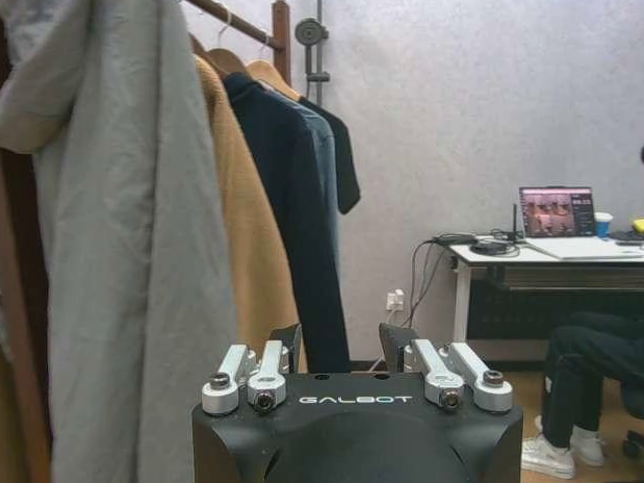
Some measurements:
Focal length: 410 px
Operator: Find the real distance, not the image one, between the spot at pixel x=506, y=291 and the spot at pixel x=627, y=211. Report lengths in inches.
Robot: 31 inches
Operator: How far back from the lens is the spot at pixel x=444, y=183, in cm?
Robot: 203 centimeters
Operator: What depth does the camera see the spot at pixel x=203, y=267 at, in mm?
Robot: 338 millimeters
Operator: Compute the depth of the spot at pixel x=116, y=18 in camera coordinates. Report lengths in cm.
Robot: 34 centimeters
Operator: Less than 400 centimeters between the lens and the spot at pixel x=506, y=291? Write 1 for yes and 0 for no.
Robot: 1
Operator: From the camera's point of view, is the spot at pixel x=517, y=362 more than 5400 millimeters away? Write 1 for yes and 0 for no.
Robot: 0
